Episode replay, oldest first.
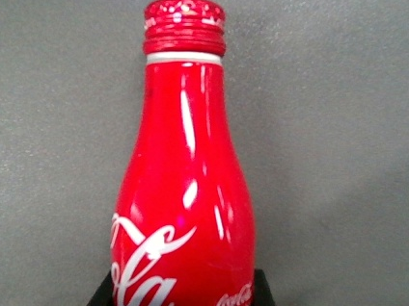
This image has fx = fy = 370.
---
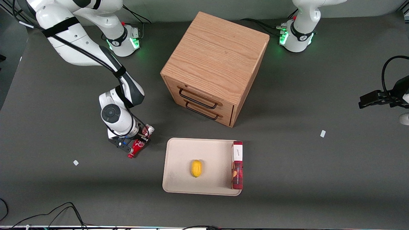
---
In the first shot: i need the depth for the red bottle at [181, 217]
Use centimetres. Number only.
10.8
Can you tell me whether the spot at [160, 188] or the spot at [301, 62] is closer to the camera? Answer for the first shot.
spot at [160, 188]
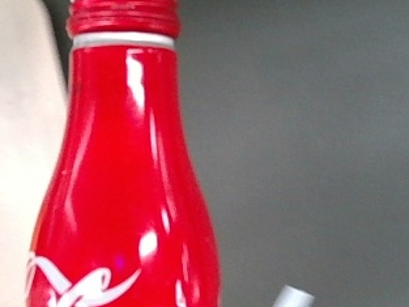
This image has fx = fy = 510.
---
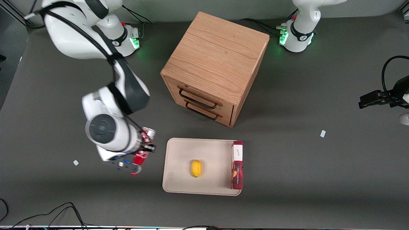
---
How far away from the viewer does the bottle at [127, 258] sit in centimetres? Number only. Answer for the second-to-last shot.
10.7
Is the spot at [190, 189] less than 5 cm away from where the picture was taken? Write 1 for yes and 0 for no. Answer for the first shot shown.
0
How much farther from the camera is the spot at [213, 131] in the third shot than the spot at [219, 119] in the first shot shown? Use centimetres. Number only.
23.6
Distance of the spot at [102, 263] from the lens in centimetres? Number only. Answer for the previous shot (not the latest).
10.6
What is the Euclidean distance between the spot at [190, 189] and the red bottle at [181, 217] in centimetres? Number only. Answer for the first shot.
0.9
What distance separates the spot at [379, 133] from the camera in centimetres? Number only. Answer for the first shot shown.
15.6
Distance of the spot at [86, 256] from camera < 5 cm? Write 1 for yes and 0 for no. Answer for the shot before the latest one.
0
